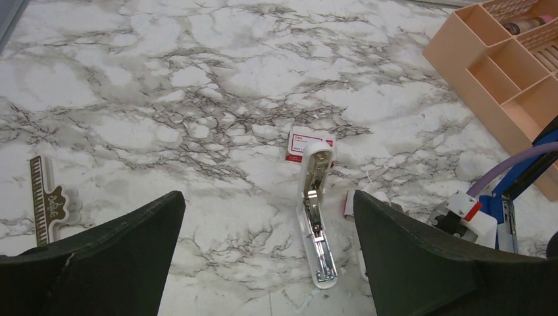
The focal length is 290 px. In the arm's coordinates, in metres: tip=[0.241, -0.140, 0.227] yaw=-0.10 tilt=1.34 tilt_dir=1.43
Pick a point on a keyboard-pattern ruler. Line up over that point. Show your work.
Keyboard-pattern ruler: at (49, 204)
Where the gripper would land: (246, 257)
Gap right in the picture ≈ -0.224 m
Gap up in the picture ≈ 0.051 m
Picture right, in the arm's axes = (cos(yaw), sin(yaw)) = (cos(-0.10), sin(-0.10)) = (0.995, -0.100)
Picture up, in the arm's axes = (-sin(yaw), cos(yaw)) = (0.100, 0.995)
Move = gap right * picture right + gap up * picture up = -0.224 * (0.995, -0.100) + 0.051 * (0.100, 0.995) = (-0.218, 0.073) m
New position = tip + move = (0.241, -0.140) + (-0.218, 0.073) = (0.023, -0.067) m
Length of the move = sqrt((-0.218)^2 + 0.073^2) = 0.230 m
Lined up already (within 0.02 m)? 0.230 >= 0.02, so no
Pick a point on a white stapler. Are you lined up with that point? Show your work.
White stapler: at (316, 212)
Where the gripper would land: (246, 257)
Gap right in the picture ≈ 0.079 m
Gap up in the picture ≈ 0.046 m
Picture right, in the arm's axes = (cos(yaw), sin(yaw)) = (cos(-0.10), sin(-0.10)) = (0.995, -0.100)
Picture up, in the arm's axes = (-sin(yaw), cos(yaw)) = (0.100, 0.995)
Move = gap right * picture right + gap up * picture up = 0.079 * (0.995, -0.100) + 0.046 * (0.100, 0.995) = (0.083, 0.038) m
New position = tip + move = (0.241, -0.140) + (0.083, 0.038) = (0.324, -0.102) m
Length of the move = sqrt(0.083^2 + 0.038^2) = 0.091 m
Lined up (within 0.02 m)? 0.091 >= 0.02, so no
